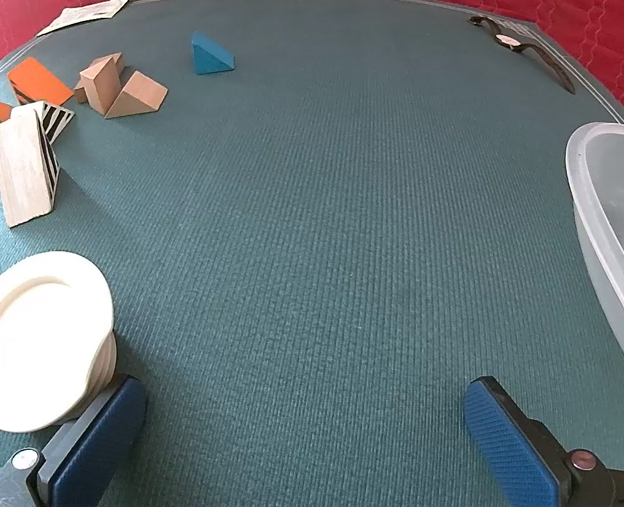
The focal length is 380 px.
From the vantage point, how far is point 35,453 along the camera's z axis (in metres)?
0.060

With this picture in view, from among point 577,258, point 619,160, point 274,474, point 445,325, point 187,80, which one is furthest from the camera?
point 187,80

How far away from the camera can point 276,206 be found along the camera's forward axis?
16.0cm

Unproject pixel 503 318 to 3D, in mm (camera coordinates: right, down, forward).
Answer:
(72, 24, 127)

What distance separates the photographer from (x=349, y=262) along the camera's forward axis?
0.142 m

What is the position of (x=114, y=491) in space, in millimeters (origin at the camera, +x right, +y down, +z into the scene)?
(-59, 71, 85)

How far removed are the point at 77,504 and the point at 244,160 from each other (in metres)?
0.159

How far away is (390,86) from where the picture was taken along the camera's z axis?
23.9cm

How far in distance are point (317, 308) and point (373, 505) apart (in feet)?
0.221

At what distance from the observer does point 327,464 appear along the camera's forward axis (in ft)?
0.315

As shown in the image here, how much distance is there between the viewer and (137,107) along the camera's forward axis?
0.207 m

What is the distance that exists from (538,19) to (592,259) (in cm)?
53.6

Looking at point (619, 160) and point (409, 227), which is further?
point (619, 160)

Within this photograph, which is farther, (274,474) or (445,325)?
(445,325)

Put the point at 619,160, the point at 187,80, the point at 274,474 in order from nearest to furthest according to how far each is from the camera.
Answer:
1. the point at 274,474
2. the point at 619,160
3. the point at 187,80

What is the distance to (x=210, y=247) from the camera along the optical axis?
144mm

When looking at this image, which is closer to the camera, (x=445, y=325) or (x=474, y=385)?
(x=474, y=385)

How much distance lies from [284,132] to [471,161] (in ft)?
0.337

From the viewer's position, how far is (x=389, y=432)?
0.335ft

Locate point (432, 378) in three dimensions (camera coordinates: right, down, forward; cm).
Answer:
(3.9, 4.0, 11.3)

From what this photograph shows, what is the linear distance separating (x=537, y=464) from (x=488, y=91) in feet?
0.878

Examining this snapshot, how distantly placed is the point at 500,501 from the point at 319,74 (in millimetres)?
262

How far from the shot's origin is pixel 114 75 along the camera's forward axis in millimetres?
220
